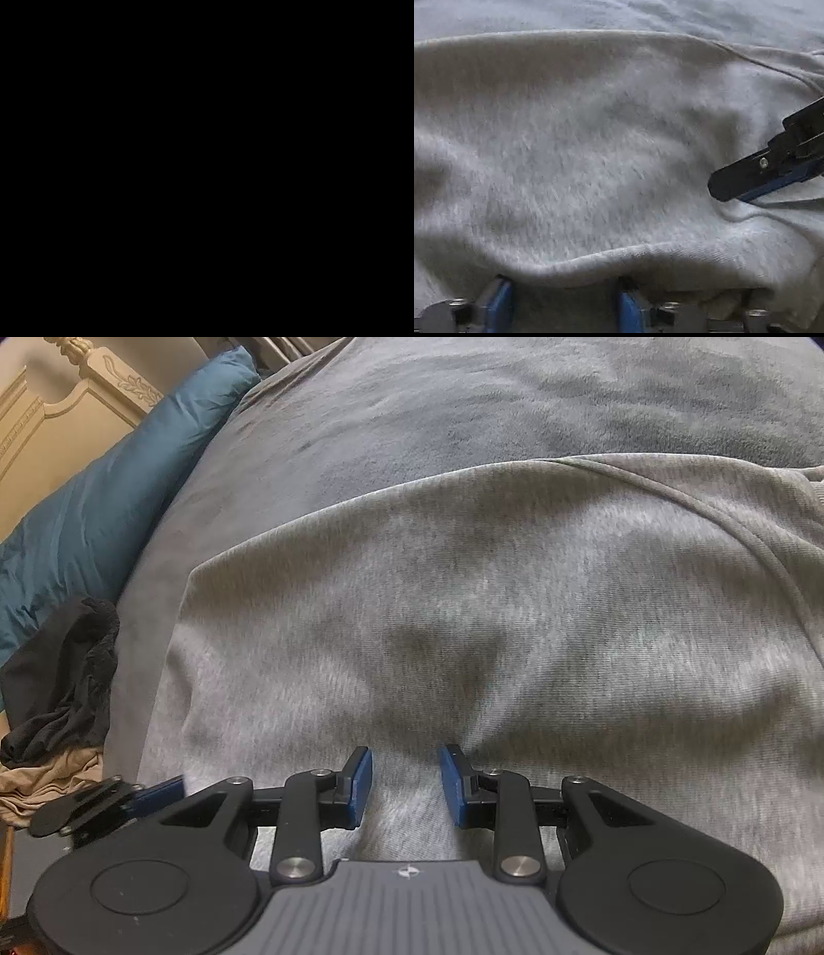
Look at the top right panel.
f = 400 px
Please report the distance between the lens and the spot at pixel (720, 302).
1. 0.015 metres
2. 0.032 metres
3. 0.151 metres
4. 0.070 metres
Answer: 3
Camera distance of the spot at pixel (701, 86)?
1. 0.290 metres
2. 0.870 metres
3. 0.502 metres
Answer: 1
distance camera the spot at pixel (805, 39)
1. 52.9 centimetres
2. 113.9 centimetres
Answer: 1
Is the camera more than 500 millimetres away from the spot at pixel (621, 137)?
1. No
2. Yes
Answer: 1
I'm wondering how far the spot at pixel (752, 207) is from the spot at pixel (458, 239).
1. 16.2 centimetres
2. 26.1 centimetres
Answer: 1
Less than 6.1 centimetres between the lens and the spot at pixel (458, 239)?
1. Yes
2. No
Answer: 2
